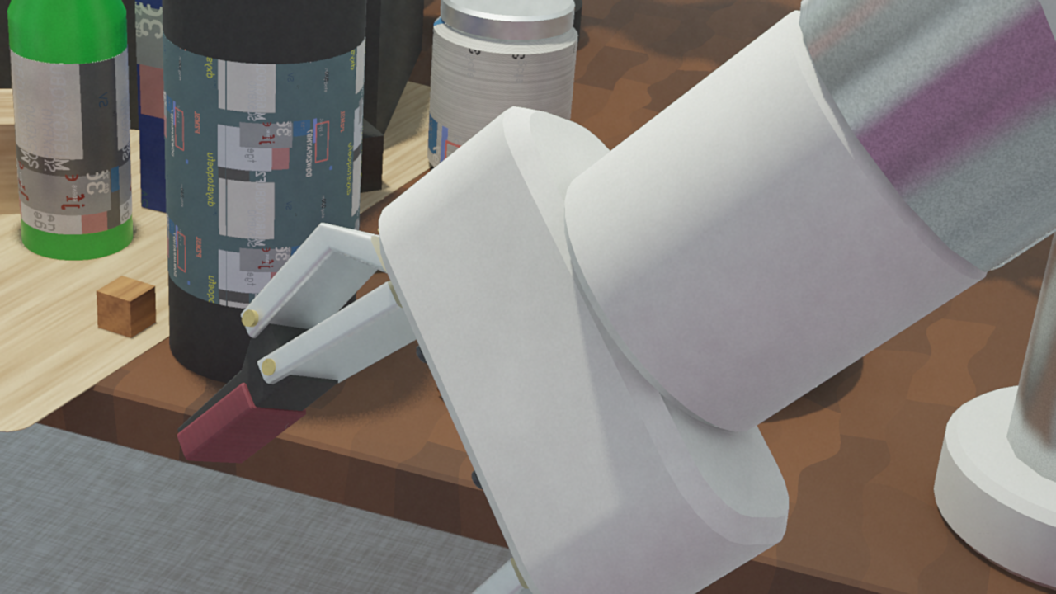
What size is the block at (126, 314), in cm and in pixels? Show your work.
Physical span: about 3.0 cm
Edge pixels: (125, 276), (127, 336)
Span in the image = sqrt((127 - 125)^2 + (336 - 276)^2) = 60 px
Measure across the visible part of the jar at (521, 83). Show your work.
Physical span: about 8.2 cm
Edge pixels: (431, 83), (572, 83)
Span in the image = 572 - 431 = 141 px
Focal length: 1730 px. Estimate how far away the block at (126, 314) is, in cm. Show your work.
Depth = focal length * physical span / span in the image = 1730 * 3.0 / 60 = 86.5 cm
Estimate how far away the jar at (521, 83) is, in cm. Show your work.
Depth = focal length * physical span / span in the image = 1730 * 8.2 / 141 = 100.6 cm
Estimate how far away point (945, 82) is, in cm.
33.0
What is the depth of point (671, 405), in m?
0.373
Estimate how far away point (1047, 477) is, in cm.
70.6
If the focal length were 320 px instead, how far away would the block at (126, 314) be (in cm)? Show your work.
Depth = focal length * physical span / span in the image = 320 * 3.0 / 60 = 16.0 cm
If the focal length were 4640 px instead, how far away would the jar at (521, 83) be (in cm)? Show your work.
Depth = focal length * physical span / span in the image = 4640 * 8.2 / 141 = 269.8 cm
